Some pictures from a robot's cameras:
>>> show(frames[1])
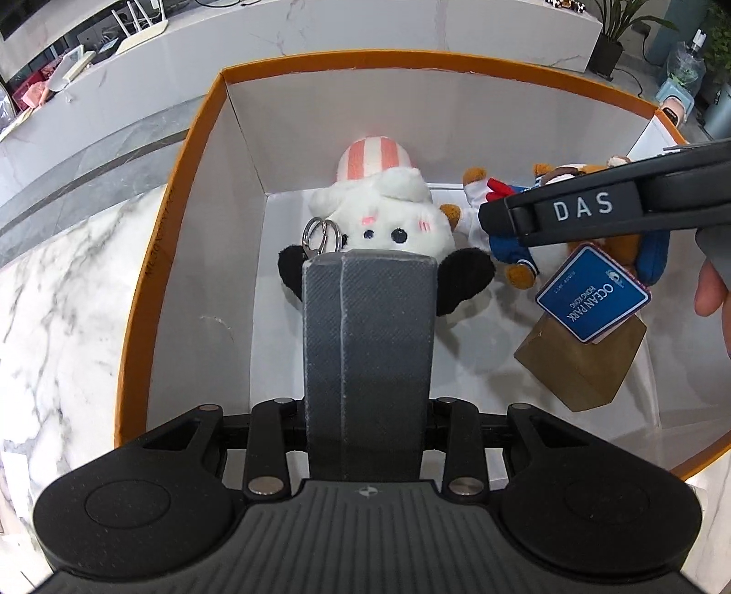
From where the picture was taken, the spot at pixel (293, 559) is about 42 mm away.
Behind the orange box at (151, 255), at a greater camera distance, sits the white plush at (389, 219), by 57 mm.
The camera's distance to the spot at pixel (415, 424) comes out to 88 mm.
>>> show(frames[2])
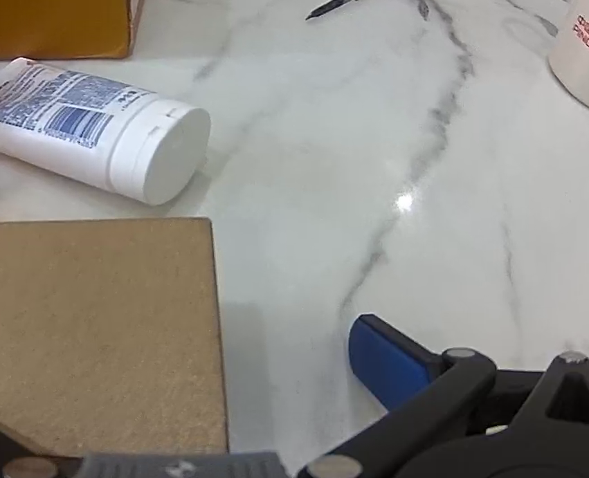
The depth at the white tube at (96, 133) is 159 mm.
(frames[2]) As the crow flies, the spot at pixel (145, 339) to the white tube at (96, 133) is 92 mm.
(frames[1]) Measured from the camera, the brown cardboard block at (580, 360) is 150 mm away.
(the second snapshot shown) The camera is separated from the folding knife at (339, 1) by 278 mm.
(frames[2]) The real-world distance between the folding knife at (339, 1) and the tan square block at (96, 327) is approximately 250 mm.
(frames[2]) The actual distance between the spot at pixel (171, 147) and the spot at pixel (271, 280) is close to 54 mm.
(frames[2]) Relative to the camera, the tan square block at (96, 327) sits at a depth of 93 mm.
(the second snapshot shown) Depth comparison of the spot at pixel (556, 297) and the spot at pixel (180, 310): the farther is the spot at pixel (556, 297).
